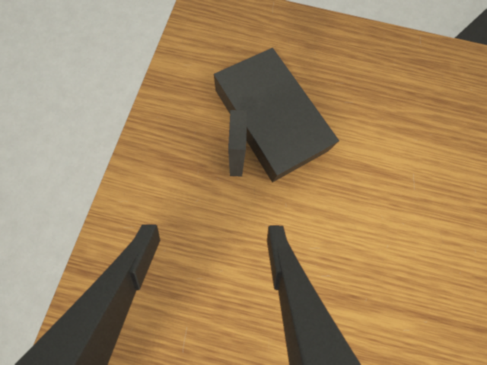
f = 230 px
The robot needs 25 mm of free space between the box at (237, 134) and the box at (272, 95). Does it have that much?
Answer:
No
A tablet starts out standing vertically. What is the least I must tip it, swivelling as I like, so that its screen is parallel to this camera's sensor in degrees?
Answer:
75
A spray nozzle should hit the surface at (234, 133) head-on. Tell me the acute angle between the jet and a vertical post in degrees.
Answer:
0
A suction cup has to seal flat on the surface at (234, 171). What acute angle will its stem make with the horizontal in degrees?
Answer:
0
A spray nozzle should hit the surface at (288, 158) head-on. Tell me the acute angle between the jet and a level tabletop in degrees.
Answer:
90
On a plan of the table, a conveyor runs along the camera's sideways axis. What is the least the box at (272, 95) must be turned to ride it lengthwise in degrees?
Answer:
60
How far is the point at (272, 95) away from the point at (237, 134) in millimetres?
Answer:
159
